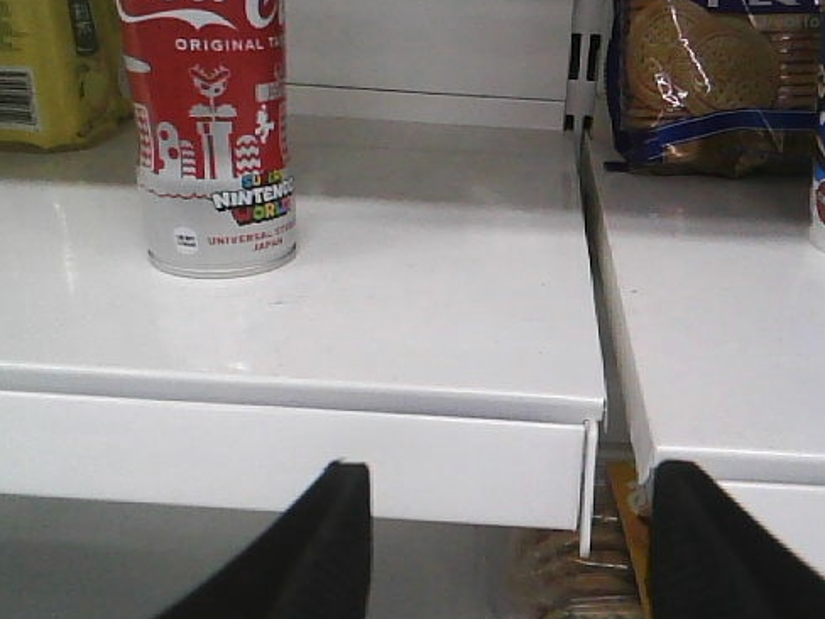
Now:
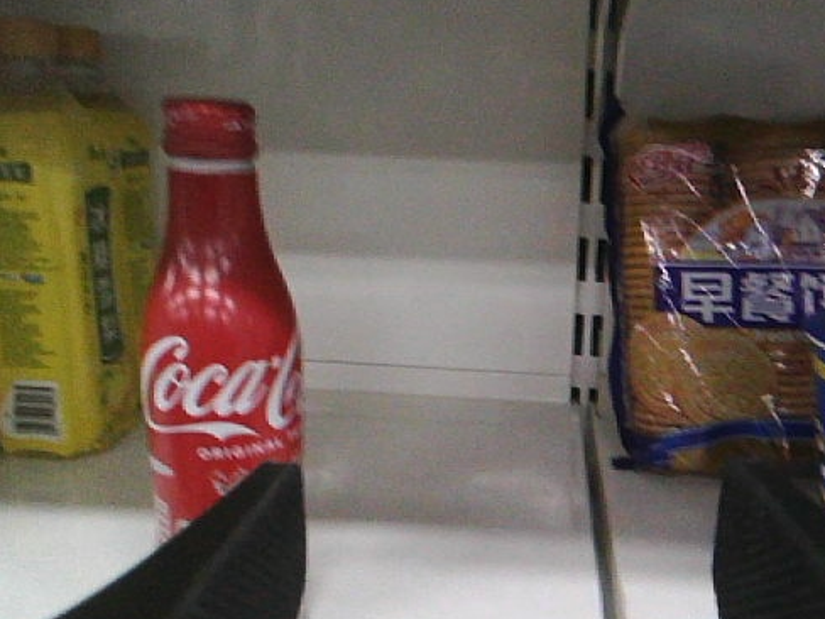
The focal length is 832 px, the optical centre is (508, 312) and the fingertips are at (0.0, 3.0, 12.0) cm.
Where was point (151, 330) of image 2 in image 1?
out of view
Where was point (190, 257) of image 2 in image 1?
out of view
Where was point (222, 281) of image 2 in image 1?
out of view
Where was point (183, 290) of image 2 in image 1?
out of view
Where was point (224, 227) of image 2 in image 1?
out of view
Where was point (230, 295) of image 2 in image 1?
out of view
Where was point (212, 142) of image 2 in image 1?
out of view
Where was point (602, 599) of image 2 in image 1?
[588, 246]
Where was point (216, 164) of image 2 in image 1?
out of view
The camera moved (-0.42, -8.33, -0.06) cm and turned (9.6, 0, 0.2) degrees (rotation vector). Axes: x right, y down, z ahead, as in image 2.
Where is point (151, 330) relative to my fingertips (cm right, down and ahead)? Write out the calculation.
Same point in image 1: out of view, so can't triangulate
Estimated depth ~ 26.3 cm
Right of the camera = (x - centre x) * depth / focal length = (151 - 508) * 26.3 / 832 = -11.3 cm
Down from the camera = (y - centre y) * depth / focal length = (330 - 312) * 26.3 / 832 = 0.6 cm
From the fingertips = (right, down, depth) - fingertips = (-11.3, 0.6, 26.3) - (0.0, 3.0, 12.0) = (-11.3, -2.4, 14.3) cm
Is that point where the fingertips would close? no
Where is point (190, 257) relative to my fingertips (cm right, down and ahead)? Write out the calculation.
Same point in image 1: out of view, so can't triangulate
Estimated depth ~ 26.4 cm
Right of the camera = (x - centre x) * depth / focal length = (190 - 508) * 26.4 / 832 = -10.1 cm
Down from the camera = (y - centre y) * depth / focal length = (257 - 312) * 26.4 / 832 = -1.7 cm
From the fingertips = (right, down, depth) - fingertips = (-10.1, -1.7, 26.4) - (0.0, 3.0, 12.0) = (-10.1, -4.7, 14.4) cm
Is that point where the fingertips would close? no
